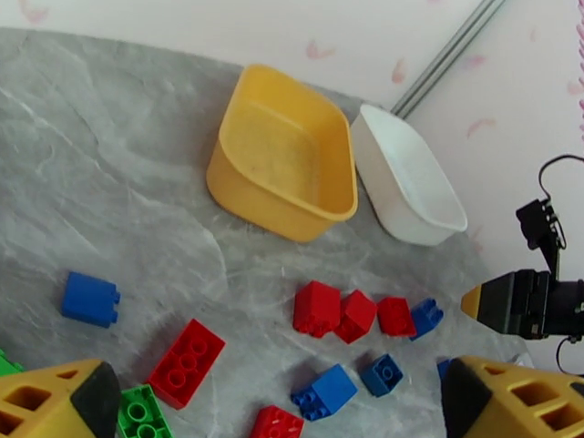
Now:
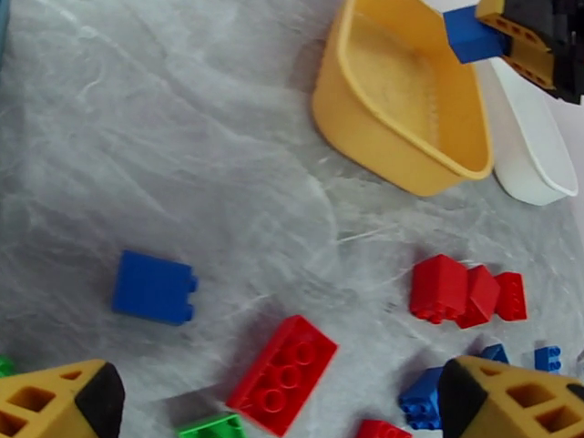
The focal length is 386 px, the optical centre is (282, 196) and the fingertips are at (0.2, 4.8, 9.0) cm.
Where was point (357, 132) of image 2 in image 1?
[237, 194]
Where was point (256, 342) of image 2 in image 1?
[164, 342]
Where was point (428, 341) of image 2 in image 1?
[314, 352]
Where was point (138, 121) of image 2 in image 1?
[78, 190]
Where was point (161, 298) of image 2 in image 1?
[95, 306]
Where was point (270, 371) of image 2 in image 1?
[173, 356]
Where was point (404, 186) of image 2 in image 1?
[285, 234]
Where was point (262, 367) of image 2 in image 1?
[166, 352]
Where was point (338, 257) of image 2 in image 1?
[228, 286]
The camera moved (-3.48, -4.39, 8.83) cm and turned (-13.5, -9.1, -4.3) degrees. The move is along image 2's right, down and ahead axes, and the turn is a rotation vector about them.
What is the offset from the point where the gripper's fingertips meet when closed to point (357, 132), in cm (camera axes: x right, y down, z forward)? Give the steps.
In image 1: (237, 194)
Lens distortion: small
Corrected for the turn = (237, 194) rotated by (13.5, 9.1, 4.3) degrees = (302, 100)
Parallax in x = 302 − 357 = -55 px
Pixels from centre = 302 − 282 = 20 px
Depth = (focal length × move right − pixels from centre × move ahead) / parallax = (386 × (-3.48) − 20 × 8.83) / (-55) = (-1343.28 − 176.6) / (-55) = -1519.88 / (-55) = 27.6 cm
Right of the camera ≈ 5.5 cm
Down from the camera ≈ -4.7 cm
Offset = (right, down, depth) − fingertips = (5.5, -4.7, 27.6) − (0.2, 4.8, 9.0) = (5.3, -9.5, 18.6) cm
Between the fingers? no
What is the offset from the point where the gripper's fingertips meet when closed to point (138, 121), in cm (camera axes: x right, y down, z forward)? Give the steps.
In image 1: (78, 190)
Lens distortion: too large to triangulate
Depth by eye ≈ 23.3 cm
Right of the camera ≈ -9.4 cm
Down from the camera ≈ -4.8 cm
Offset = (right, down, depth) − fingertips = (-9.4, -4.8, 23.3) − (0.2, 4.8, 9.0) = (-9.6, -9.6, 14.3) cm
Between the fingers? no
